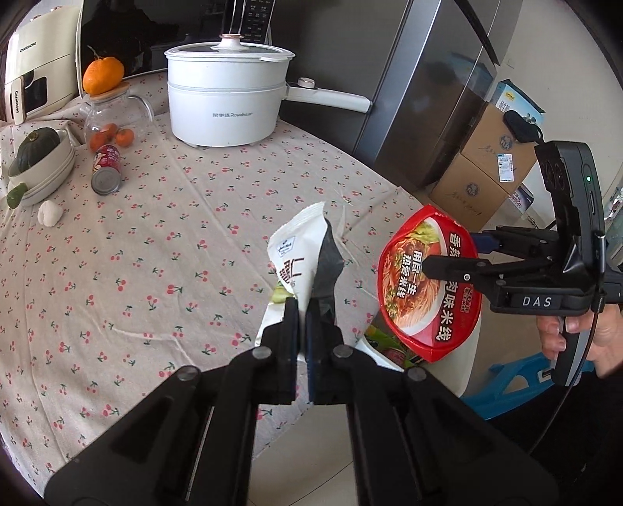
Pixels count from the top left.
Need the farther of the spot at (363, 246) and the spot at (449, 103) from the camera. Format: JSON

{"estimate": "spot at (449, 103)"}

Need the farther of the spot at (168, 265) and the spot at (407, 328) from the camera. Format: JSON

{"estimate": "spot at (168, 265)"}

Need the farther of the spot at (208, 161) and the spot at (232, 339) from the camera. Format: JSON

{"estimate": "spot at (208, 161)"}

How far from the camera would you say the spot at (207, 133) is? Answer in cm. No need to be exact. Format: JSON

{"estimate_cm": 35}

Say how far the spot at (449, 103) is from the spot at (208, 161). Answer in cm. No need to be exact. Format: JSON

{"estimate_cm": 75}

